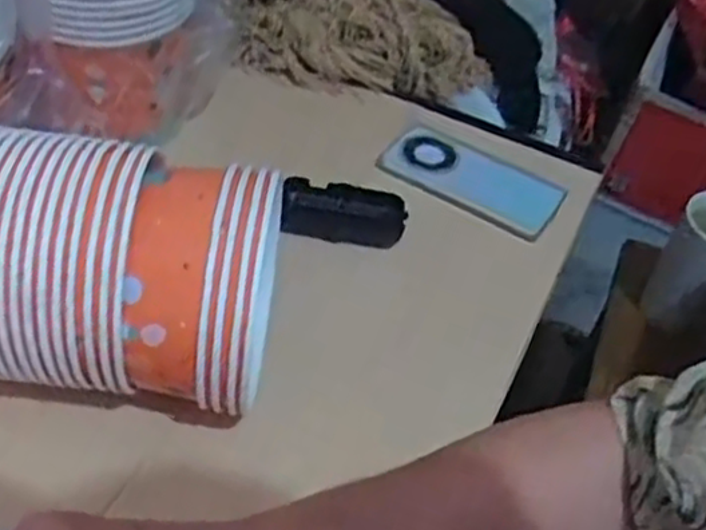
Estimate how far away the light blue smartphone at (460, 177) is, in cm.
80.1
